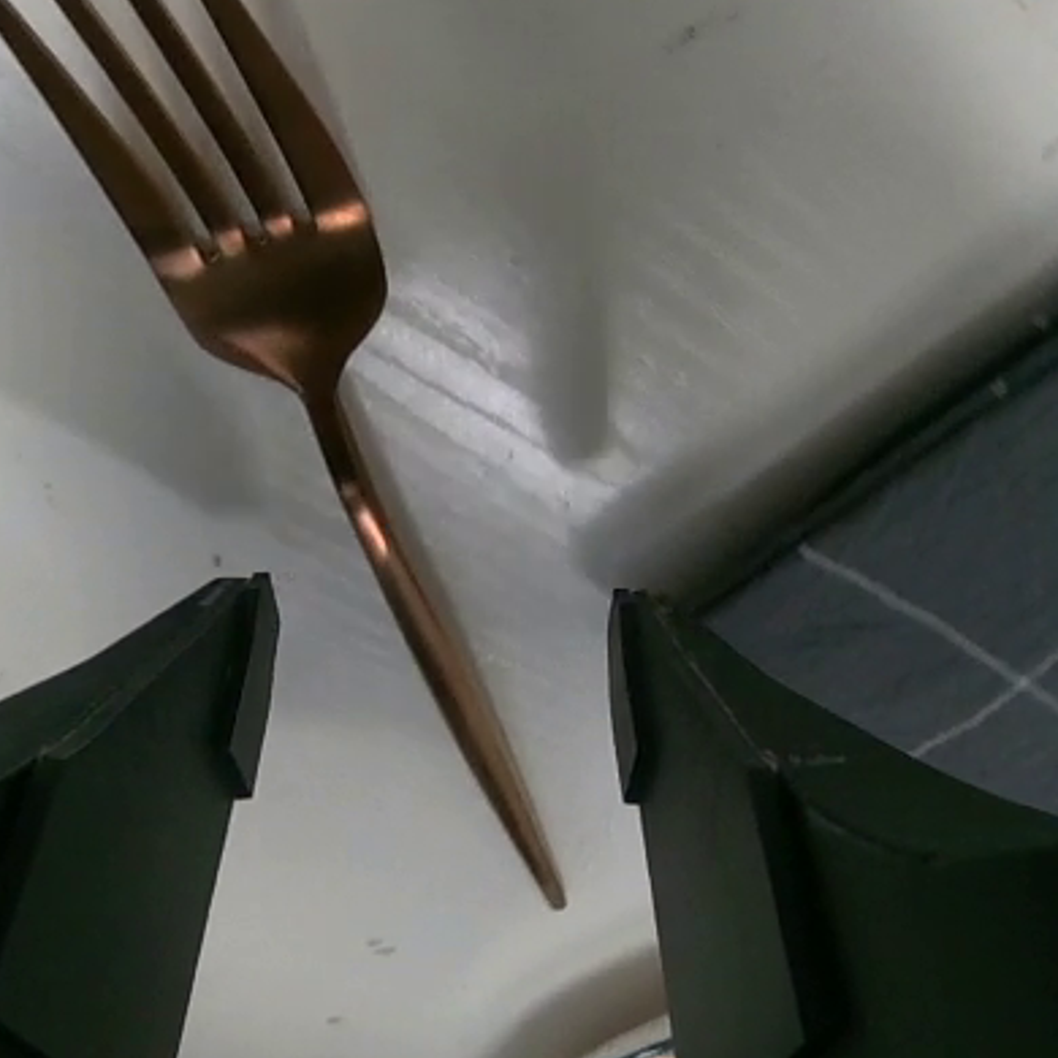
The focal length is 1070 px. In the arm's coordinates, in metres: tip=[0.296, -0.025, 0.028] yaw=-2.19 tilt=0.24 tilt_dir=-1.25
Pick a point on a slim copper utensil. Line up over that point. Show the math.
Slim copper utensil: at (280, 288)
Going straight down, the gripper lands at: (422, 532)
Offset right in the picture: about -0.016 m
Offset up in the picture: about 0.044 m
Picture right, in the arm's axes = (cos(yaw), sin(yaw)) = (cos(-2.19), sin(-2.19)) = (-0.580, -0.814)
Picture up, in the arm's axes = (-sin(yaw), cos(yaw)) = (0.814, -0.580)
Move = offset right * picture right + offset up * picture up = -0.016 * (-0.580, -0.814) + 0.044 * (0.814, -0.580) = (0.045, -0.012) m
Target = tip + move = (0.296, -0.025) + (0.045, -0.012) = (0.341, -0.037) m
Distance to move = sqrt(0.045^2 + (-0.012)^2) = 0.047 m
Lined up to begin with (within 0.02 m)? 0.047 >= 0.02, so no
